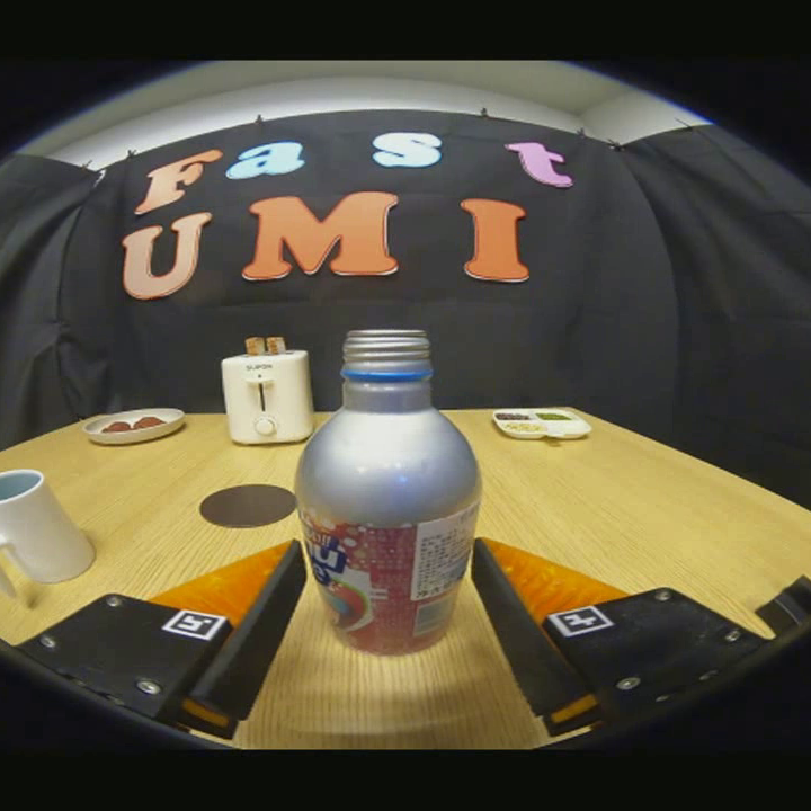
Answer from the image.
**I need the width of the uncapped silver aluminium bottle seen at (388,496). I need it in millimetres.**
65 mm

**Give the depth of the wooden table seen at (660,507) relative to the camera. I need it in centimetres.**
28.1 cm

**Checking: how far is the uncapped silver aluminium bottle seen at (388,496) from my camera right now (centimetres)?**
10.7 cm

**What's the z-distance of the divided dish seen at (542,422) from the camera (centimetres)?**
59.4 cm

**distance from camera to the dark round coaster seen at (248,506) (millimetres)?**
347 mm

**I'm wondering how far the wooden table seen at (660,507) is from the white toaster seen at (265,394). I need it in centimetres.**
55.7 cm

